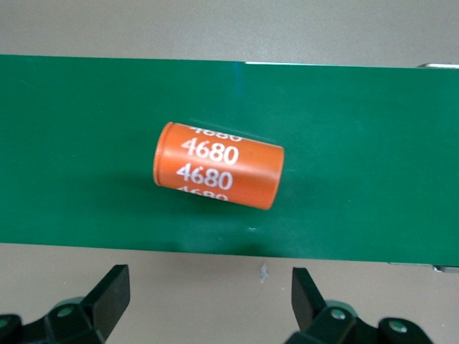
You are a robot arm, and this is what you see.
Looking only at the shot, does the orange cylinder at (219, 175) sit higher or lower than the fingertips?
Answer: higher
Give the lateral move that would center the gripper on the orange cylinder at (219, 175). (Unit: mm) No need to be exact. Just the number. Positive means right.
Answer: 3
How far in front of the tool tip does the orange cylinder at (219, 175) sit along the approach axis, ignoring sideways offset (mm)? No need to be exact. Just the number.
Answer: 12
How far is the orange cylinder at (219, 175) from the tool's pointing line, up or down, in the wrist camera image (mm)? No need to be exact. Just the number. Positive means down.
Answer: -57
